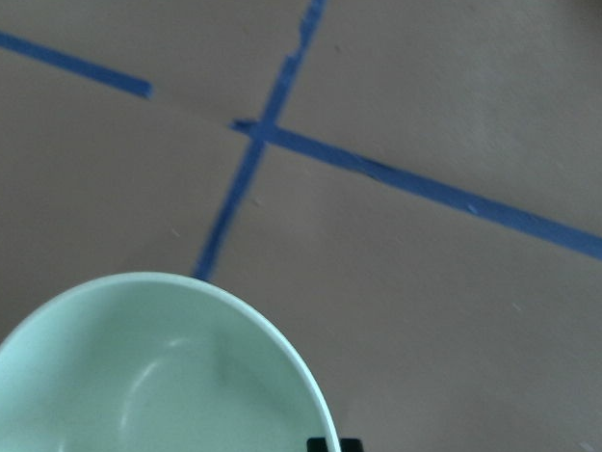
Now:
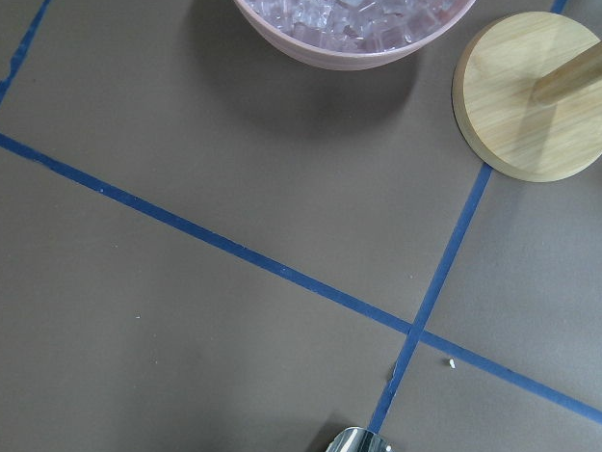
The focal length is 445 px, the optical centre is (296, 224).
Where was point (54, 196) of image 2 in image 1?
[394, 223]
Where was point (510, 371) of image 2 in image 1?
out of view
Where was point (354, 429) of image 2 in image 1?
out of view
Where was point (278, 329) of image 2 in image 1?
out of view
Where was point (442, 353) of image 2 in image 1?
out of view
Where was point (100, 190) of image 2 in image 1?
[471, 208]
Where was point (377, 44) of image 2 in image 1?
out of view
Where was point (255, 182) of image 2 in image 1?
out of view
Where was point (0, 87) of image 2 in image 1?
[293, 67]
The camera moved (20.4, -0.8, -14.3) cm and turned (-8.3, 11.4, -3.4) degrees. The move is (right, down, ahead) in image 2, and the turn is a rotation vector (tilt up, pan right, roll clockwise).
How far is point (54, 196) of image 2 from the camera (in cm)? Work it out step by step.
In image 1: (394, 223)
Lens distortion: small
Corrected for the turn = (394, 223) rotated by (8.3, -11.4, 3.4) degrees = (306, 162)
Parallax in x = 306 - 54 = 252 px
Pixels from centre = 306 - 296 = 10 px
Depth = (focal length * move right - pixels from centre * move ahead) / parallax = (445 * 20.4 - 10 * (-14.3)) / 252 = (9078 - (-143)) / 252 = 9221 / 252 = 36.6 cm
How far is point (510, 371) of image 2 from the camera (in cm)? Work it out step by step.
In image 1: out of view, so can't triangulate
Depth: about 37.7 cm
